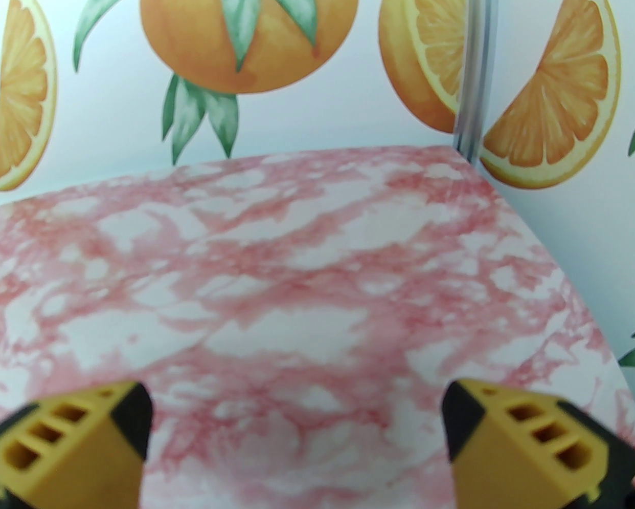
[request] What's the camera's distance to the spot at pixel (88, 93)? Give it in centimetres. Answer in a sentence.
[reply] The estimated depth of the spot at pixel (88, 93) from the camera is 33.6 cm.
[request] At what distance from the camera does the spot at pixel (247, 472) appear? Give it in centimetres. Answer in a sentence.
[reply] The spot at pixel (247, 472) has a depth from the camera of 15.6 cm.
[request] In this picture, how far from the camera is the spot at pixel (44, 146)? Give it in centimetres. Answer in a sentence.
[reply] The estimated depth of the spot at pixel (44, 146) from the camera is 36.3 cm.
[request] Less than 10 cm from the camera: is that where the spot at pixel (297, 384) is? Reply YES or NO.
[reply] NO
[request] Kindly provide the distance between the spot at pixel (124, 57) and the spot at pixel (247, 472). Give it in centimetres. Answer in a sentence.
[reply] The distance separating the spot at pixel (124, 57) and the spot at pixel (247, 472) is roughly 45.2 cm.
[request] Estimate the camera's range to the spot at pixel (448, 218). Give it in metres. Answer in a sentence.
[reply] The spot at pixel (448, 218) sits 0.325 m from the camera.
